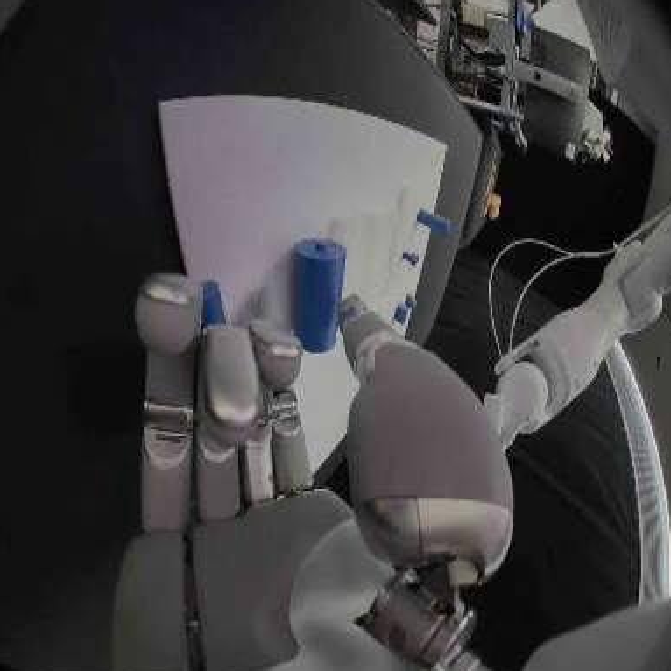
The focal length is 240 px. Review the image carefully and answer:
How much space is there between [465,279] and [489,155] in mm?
1071

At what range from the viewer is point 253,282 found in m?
0.132

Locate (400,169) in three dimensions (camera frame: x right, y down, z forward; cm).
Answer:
(6.8, -13.6, 21.7)

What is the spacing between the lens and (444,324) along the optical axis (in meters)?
1.544

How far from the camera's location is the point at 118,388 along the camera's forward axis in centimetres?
8.3

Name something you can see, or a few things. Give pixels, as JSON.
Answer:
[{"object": "blue cylinder", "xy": [317, 293]}]

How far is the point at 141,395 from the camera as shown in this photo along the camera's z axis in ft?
0.309

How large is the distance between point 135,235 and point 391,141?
0.681 ft

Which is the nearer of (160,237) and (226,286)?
(160,237)

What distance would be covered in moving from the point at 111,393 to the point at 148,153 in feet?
0.297

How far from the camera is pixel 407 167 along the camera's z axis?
22.7 cm

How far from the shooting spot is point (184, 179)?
78 millimetres

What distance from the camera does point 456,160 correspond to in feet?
1.249

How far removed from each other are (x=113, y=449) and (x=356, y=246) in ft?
0.711

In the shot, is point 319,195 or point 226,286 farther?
point 319,195

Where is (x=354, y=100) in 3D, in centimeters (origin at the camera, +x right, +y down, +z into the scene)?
(1.7, -13.4, 13.8)

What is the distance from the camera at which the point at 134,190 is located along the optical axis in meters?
0.064

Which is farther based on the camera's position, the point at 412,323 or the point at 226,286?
the point at 412,323
